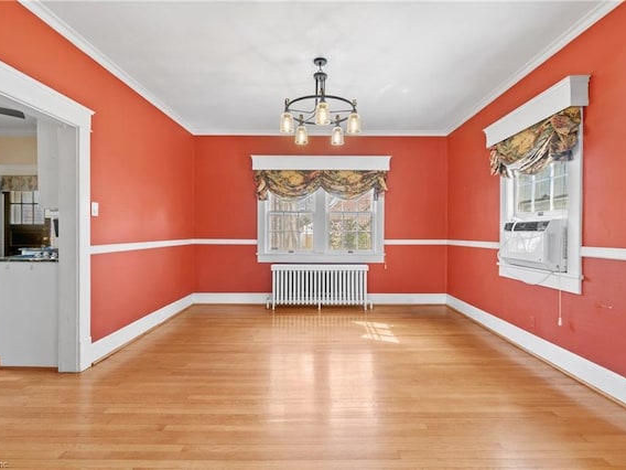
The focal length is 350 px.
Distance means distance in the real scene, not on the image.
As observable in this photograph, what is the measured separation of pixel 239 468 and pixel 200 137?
4.88m

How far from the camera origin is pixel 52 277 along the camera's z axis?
9.98 ft

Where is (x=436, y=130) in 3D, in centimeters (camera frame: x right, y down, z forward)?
(195, -163, 542)

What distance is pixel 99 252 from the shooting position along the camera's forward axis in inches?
129

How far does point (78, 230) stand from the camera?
118 inches

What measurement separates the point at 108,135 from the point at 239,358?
2.46 meters

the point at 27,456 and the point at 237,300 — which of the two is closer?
the point at 27,456

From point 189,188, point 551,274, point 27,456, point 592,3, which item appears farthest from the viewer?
point 189,188

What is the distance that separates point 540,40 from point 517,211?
1.62m

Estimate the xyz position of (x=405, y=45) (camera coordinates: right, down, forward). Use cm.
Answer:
(79, -161, 295)

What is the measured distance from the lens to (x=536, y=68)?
322 cm

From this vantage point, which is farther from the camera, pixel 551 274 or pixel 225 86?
pixel 225 86

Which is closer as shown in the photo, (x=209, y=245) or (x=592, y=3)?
(x=592, y=3)

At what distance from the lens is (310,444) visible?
6.52 ft

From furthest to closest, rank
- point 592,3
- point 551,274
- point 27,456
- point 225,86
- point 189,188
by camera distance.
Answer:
point 189,188 > point 225,86 > point 551,274 > point 592,3 > point 27,456

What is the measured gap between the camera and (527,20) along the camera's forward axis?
259 cm

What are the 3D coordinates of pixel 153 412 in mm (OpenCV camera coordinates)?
(-1052, 1171, 2349)

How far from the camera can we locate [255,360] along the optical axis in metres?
3.25

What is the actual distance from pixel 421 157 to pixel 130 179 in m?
4.11

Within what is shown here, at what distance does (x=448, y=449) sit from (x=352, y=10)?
114 inches

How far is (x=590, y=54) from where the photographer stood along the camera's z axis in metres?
2.60

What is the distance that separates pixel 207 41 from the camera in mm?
2933

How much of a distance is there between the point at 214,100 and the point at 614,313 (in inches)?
173
